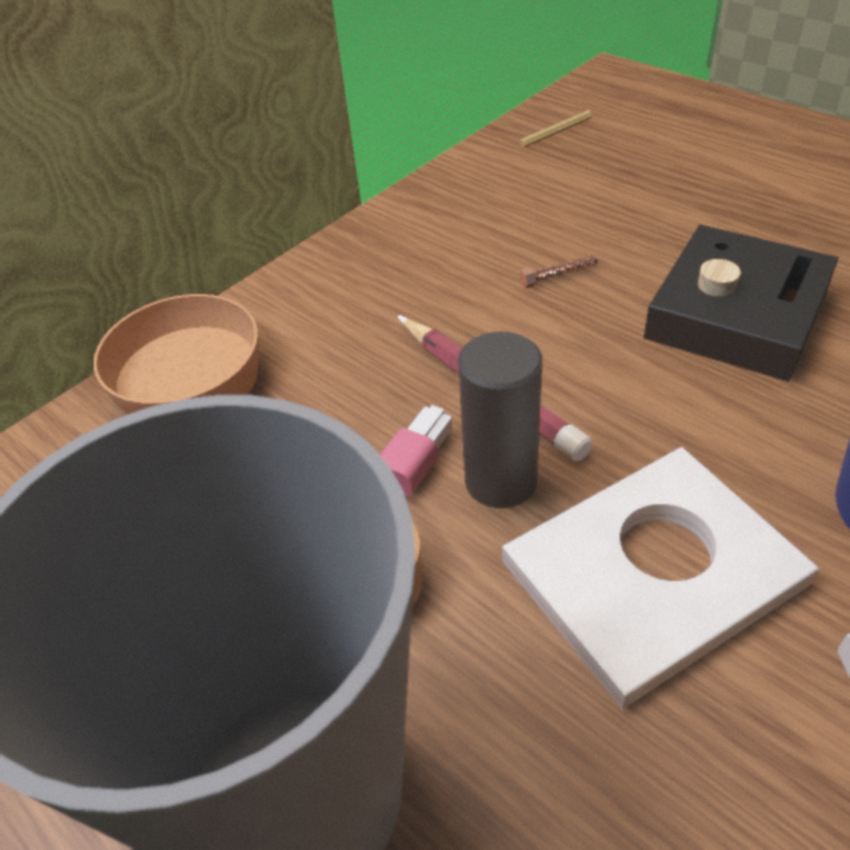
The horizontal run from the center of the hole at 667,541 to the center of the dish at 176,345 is 8.0 in.
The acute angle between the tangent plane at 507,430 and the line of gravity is 0°.
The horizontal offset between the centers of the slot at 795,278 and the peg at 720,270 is 1.3 in.
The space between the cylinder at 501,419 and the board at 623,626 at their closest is 0.6 in.
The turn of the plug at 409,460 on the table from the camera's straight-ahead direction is 34°.
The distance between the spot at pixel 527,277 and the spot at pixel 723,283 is 3.3 in.
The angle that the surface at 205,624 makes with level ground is 83°.
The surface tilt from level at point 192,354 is 0°.
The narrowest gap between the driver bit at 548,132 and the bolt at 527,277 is 4.4 in.
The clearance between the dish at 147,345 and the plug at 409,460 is 2.7 in.
